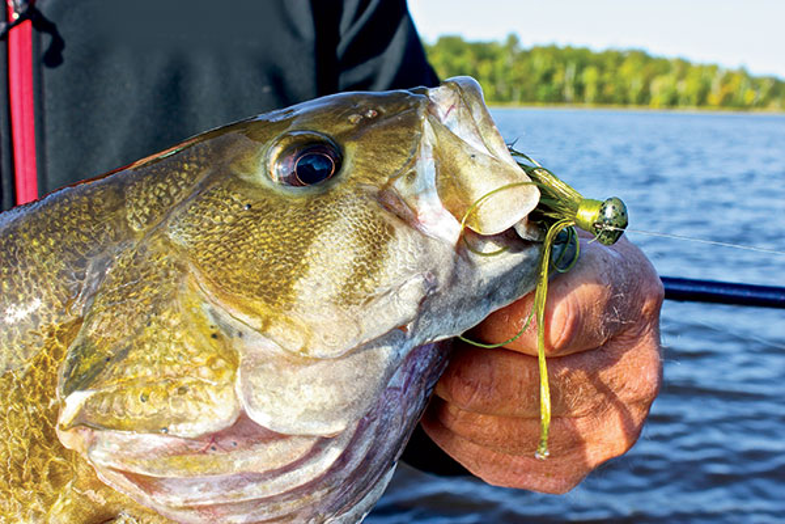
[INFO] depth reading for the fishing lure (centimeters): 37.2
[INFO] depth reading for point column 11, row 17 (centimeters): 49.2
[INFO] depth reading for point column 274, row 368 (centimeters): 34.1
[INFO] depth reading for point column 610, row 394 (centimeters): 44.3
[INFO] depth reading for point column 431, row 277 (centimeters): 34.5
[INFO] point column 274, row 368 to the fishing lure at pixel column 558, row 231 dist (centimeters): 10.4
